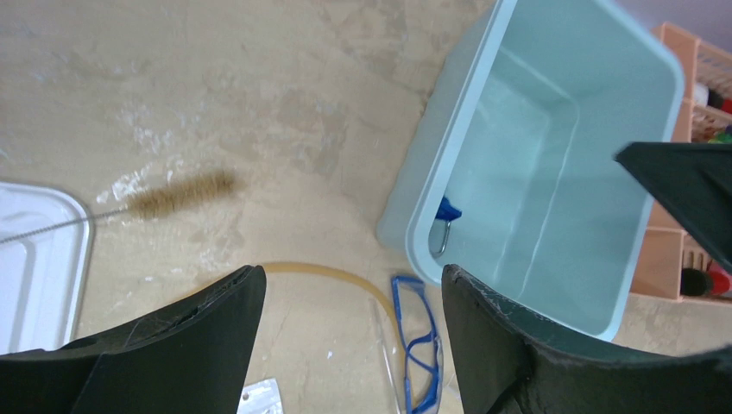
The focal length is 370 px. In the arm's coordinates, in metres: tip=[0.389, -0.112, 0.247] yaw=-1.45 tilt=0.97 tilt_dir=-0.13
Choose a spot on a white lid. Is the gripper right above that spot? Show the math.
White lid: at (41, 259)
Spot straight below the gripper: (281, 255)
Error right in the image ~ -0.186 m
Error up in the image ~ -0.004 m
Image right, in the arm's axes = (cos(yaw), sin(yaw)) = (cos(-1.45), sin(-1.45)) = (0.121, -0.993)
Image up, in the arm's axes = (-sin(yaw), cos(yaw)) = (0.993, 0.121)
Move = error right * image right + error up * image up = -0.186 * (0.121, -0.993) + (-0.004) * (0.993, 0.121) = (-0.026, 0.184) m
Goal = tip + move = (0.389, -0.112) + (-0.026, 0.184) = (0.363, 0.072) m
Length of the move = sqrt((-0.026)**2 + 0.184**2) = 0.186 m
Lined up (within 0.02 m)? 0.186 >= 0.02, so no
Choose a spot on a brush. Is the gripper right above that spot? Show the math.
Brush: at (156, 203)
Spot straight below the gripper: (281, 255)
Error right in the image ~ -0.110 m
Error up in the image ~ 0.046 m
Image right, in the arm's axes = (cos(yaw), sin(yaw)) = (cos(-1.45), sin(-1.45)) = (0.121, -0.993)
Image up, in the arm's axes = (-sin(yaw), cos(yaw)) = (0.993, 0.121)
Move = error right * image right + error up * image up = -0.110 * (0.121, -0.993) + 0.046 * (0.993, 0.121) = (0.032, 0.115) m
Goal = tip + move = (0.389, -0.112) + (0.032, 0.115) = (0.421, 0.003) m
Length of the move = sqrt(0.032**2 + 0.115**2) = 0.119 m
Lined up (within 0.02 m)? 0.119 >= 0.02, so no
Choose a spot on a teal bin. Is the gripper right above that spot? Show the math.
Teal bin: at (560, 85)
Spot straight below the gripper: (281, 255)
Error right in the image ~ 0.304 m
Error up in the image ~ 0.197 m
Image right, in the arm's axes = (cos(yaw), sin(yaw)) = (cos(-1.45), sin(-1.45)) = (0.121, -0.993)
Image up, in the arm's axes = (-sin(yaw), cos(yaw)) = (0.993, 0.121)
Move = error right * image right + error up * image up = 0.304 * (0.121, -0.993) + 0.197 * (0.993, 0.121) = (0.232, -0.278) m
Goal = tip + move = (0.389, -0.112) + (0.232, -0.278) = (0.621, -0.390) m
Length of the move = sqrt(0.232**2 + (-0.278)**2) = 0.362 m
Lined up (within 0.02 m)? 0.362 >= 0.02, so no
